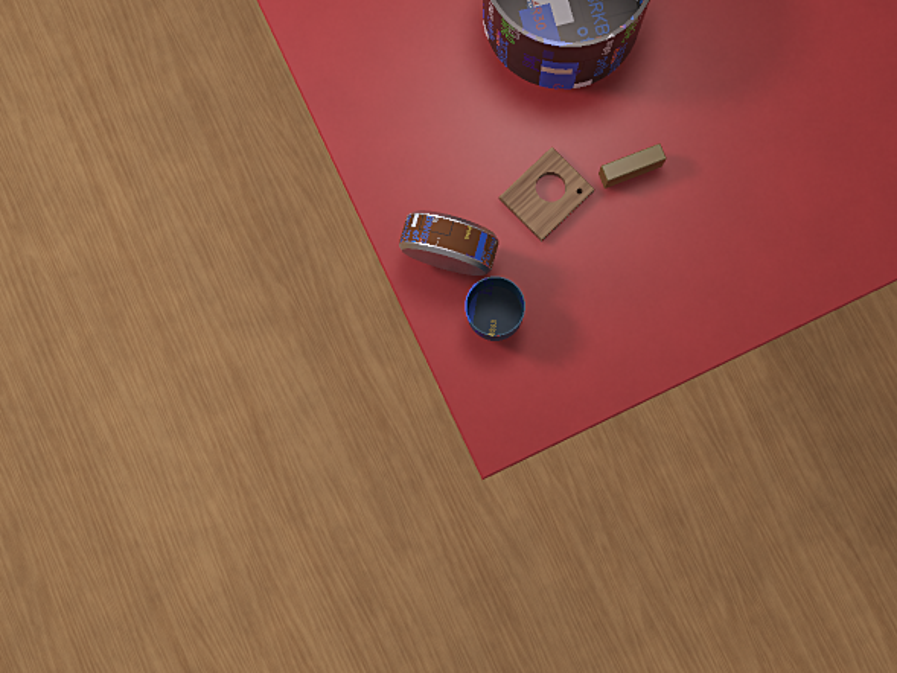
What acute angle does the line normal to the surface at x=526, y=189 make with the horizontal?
90°
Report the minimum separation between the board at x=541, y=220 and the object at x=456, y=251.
1.5 inches
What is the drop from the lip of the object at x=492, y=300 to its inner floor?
1.8 inches
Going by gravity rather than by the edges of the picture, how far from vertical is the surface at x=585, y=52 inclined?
0°
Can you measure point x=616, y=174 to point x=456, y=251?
6.8 inches
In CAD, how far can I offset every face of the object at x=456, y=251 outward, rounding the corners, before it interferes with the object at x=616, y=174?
4.5 inches
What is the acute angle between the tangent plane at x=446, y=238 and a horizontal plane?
1°
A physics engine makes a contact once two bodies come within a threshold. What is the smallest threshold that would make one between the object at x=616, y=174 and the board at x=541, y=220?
0.4 inches
